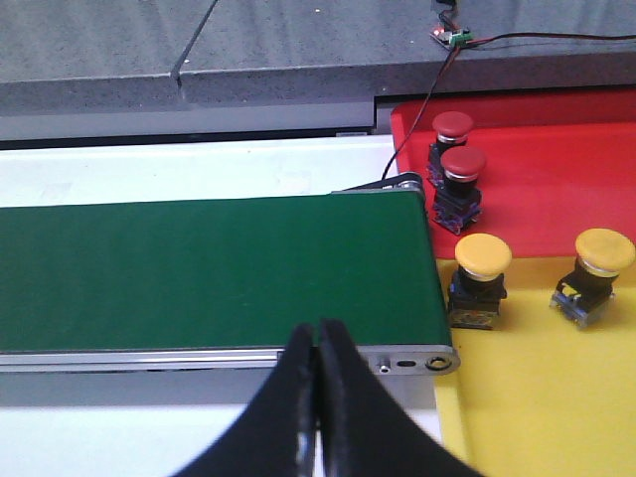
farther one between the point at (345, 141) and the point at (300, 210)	The point at (345, 141).
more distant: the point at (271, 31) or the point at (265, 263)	The point at (271, 31).
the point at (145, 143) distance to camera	63 cm.
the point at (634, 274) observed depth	40 cm.
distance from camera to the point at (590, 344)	37 cm.
